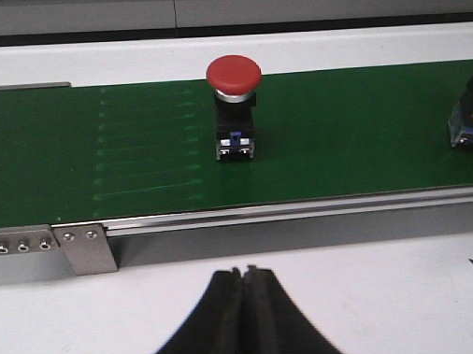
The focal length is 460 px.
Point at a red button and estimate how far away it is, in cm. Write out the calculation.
Position in the image: (234, 75)
Endpoints: (207, 75), (261, 75)
Size in the image = 261 - 207 = 54 px
Actual size ≈ 3.6 cm
Distance from the camera = focal length · actual size / size in the image = 460 · 3.6 / 54 = 30.7 cm
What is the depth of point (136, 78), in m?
0.53
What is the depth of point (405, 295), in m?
0.37
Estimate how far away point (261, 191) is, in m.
0.34
